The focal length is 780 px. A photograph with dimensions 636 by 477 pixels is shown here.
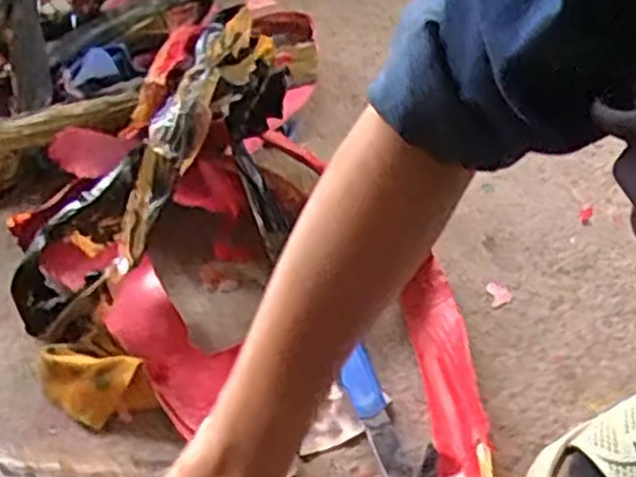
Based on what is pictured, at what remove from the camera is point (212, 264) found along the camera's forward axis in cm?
59.8

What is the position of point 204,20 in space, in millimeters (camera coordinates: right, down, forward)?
(-111, -215, 760)

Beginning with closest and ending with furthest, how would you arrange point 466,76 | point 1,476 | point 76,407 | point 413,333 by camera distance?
point 466,76
point 1,476
point 76,407
point 413,333

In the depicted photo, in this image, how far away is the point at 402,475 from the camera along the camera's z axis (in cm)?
48.5

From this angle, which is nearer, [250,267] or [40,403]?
[40,403]

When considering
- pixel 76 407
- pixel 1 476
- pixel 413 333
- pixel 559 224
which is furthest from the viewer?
pixel 559 224

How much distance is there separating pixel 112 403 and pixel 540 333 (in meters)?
0.303

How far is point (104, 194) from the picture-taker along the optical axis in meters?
0.540

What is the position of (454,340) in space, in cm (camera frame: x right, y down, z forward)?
(9.5, 7.1, 53.9)

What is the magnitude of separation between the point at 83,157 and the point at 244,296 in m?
0.158

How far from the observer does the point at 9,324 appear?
0.553 meters

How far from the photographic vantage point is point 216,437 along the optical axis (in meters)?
0.371

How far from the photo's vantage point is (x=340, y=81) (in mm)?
750

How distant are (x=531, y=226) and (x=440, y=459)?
0.228m

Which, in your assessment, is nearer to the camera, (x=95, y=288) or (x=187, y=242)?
(x=95, y=288)

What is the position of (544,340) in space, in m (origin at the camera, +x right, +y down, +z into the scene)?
(0.166, 0.075, 0.565)

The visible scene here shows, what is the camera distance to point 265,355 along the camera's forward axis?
37.1 centimetres

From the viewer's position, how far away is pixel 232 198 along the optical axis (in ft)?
1.967

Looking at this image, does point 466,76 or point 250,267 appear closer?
point 466,76

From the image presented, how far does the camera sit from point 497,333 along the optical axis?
0.563 metres

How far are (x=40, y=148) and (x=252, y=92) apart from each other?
0.190 m

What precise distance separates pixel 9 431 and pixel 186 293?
145 mm

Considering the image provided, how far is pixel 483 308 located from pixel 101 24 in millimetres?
422
